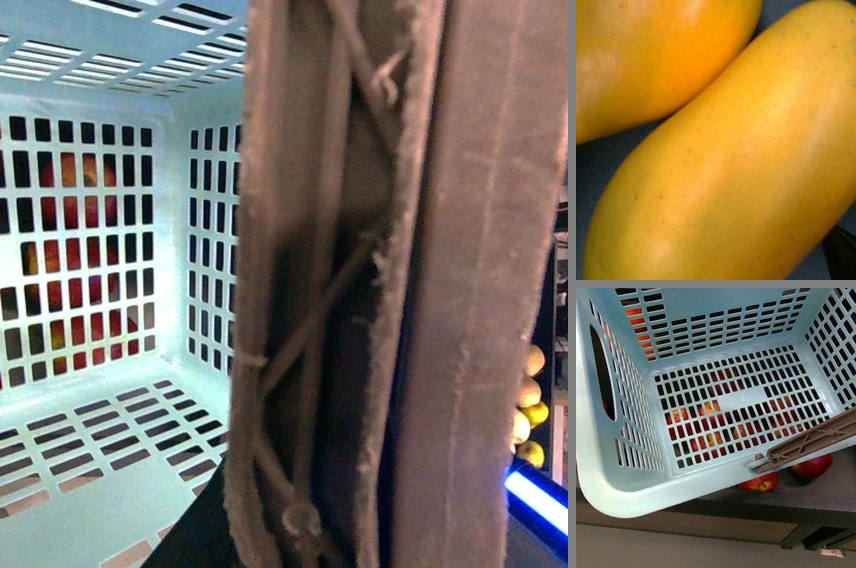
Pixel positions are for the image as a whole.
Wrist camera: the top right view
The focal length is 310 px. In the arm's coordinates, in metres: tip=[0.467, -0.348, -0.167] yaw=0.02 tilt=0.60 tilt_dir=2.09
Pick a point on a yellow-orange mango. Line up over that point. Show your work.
Yellow-orange mango: at (741, 184)
Spot straight below the gripper: (695, 233)
Offset right in the image ≈ 0.016 m
Offset up in the image ≈ 0.018 m
Image right, in the arm's axes = (cos(yaw), sin(yaw)) = (cos(0.02), sin(0.02)) = (1.000, 0.020)
Image up, in the arm's axes = (-sin(yaw), cos(yaw)) = (-0.020, 1.000)
Move = offset right × image right + offset up × image up = 0.016 × (1.000, 0.020) + 0.018 × (-0.020, 1.000) = (0.016, 0.018) m
New position = tip + move = (0.467, -0.348) + (0.016, 0.018) = (0.483, -0.330) m
Length of the move = √(0.016² + 0.018²) = 0.024 m
Already lined up (within 0.02 m)? 0.024 ≥ 0.02, so no
